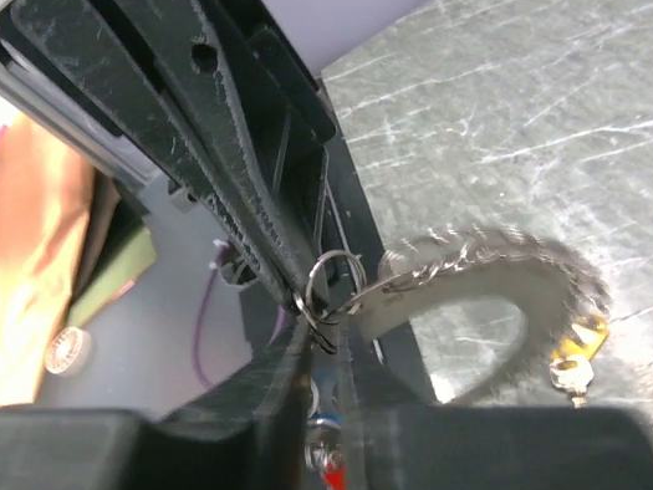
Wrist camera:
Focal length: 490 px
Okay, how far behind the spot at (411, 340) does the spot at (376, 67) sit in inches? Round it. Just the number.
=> 9
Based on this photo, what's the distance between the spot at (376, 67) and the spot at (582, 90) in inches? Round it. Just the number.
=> 11
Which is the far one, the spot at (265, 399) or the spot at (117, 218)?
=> spot at (117, 218)
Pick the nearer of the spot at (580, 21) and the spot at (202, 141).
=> spot at (202, 141)
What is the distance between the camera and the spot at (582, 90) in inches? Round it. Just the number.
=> 18
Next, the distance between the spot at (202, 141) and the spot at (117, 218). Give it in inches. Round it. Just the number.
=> 26
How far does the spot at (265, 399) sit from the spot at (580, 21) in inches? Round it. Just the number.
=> 22
